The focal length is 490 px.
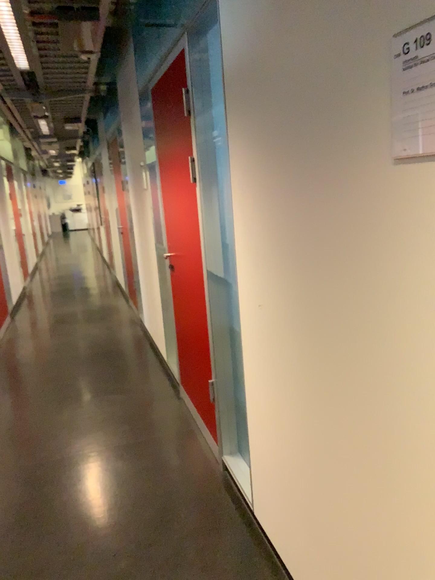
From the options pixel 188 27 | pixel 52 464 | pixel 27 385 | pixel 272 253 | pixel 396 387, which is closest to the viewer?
pixel 396 387

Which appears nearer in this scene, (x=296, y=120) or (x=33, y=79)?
(x=296, y=120)

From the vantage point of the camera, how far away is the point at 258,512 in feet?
6.70

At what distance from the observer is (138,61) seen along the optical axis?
3.61m

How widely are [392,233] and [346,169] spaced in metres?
0.21

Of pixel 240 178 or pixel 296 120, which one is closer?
pixel 296 120

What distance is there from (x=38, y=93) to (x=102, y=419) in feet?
7.93

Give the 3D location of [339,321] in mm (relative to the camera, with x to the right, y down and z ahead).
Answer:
(302, 93, 1187)

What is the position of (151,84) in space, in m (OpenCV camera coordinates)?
(-0.42, -1.29, 3.13)

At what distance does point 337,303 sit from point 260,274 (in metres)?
0.52

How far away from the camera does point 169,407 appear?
11.0ft

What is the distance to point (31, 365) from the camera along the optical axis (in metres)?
4.41

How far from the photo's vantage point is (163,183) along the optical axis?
131 inches

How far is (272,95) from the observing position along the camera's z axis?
1388mm

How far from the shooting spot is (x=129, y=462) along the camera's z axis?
270 centimetres

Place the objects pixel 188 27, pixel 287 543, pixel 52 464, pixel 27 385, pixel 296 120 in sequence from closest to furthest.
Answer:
1. pixel 296 120
2. pixel 287 543
3. pixel 188 27
4. pixel 52 464
5. pixel 27 385

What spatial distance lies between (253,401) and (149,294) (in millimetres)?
2569

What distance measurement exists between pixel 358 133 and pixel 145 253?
3362 mm

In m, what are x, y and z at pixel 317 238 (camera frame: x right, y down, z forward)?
(0.26, -0.12, 1.25)

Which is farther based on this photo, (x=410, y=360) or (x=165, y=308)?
(x=165, y=308)

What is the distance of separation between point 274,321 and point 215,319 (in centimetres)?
88

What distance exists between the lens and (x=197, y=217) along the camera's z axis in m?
2.56

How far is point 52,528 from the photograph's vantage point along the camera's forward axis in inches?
87.2
